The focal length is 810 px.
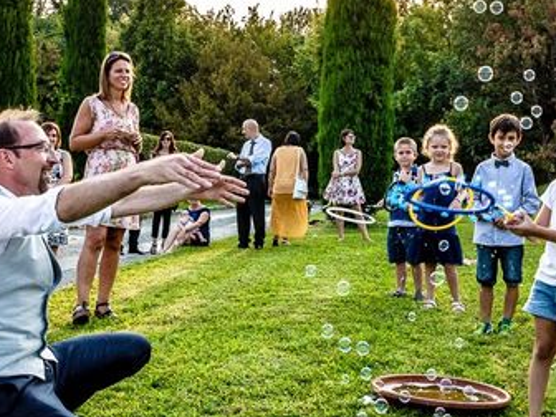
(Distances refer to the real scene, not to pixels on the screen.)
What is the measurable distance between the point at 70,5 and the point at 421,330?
14.3 m

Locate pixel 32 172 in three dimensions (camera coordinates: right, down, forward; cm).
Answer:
(-96, -14, 322)

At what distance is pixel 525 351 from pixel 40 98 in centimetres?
1648

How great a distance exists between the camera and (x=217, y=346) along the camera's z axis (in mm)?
5456

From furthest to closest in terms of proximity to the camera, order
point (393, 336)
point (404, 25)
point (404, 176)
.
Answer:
1. point (404, 25)
2. point (404, 176)
3. point (393, 336)

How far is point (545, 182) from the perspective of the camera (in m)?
21.9

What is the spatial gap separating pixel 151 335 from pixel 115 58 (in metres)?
2.07

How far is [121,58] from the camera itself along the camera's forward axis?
20.2 feet

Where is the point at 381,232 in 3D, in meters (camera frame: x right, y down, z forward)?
(1.85, 0.43, 14.38)

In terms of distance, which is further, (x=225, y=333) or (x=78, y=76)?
(x=78, y=76)

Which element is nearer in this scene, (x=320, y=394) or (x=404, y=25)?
(x=320, y=394)

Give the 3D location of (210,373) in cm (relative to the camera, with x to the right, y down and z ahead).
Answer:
(-39, 96, 478)

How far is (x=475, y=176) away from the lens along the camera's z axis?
250 inches

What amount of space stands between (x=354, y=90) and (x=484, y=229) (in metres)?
11.8

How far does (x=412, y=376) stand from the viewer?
4.48 meters

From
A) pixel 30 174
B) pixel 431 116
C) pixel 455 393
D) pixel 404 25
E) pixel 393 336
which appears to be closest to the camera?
pixel 30 174

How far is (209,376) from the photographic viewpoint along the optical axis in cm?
471

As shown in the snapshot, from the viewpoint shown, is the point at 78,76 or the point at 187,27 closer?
the point at 78,76

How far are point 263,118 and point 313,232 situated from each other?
20.2 m

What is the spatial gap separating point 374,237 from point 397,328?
7.25 meters

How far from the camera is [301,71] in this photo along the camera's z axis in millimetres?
36199

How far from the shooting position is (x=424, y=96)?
2690 centimetres

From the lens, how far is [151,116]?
35549 millimetres
